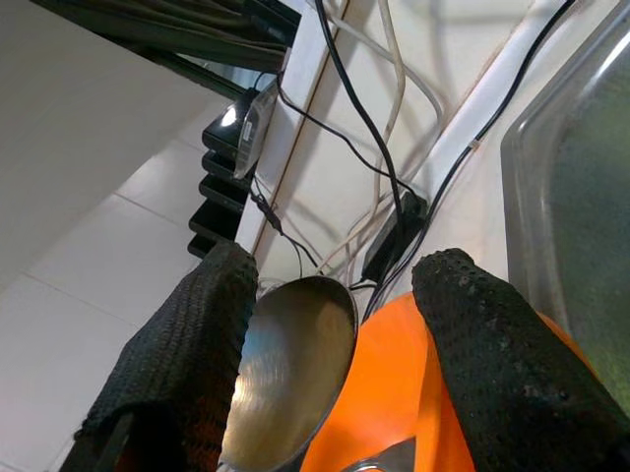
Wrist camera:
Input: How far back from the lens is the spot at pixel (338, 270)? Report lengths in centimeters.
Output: 70.4
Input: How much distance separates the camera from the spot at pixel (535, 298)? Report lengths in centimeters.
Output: 24.1
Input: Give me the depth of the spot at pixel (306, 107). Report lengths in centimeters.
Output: 48.4
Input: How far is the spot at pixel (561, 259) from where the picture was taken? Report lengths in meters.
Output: 0.248
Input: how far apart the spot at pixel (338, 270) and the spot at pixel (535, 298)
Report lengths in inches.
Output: 18.6
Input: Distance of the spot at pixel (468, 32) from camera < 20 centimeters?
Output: No.
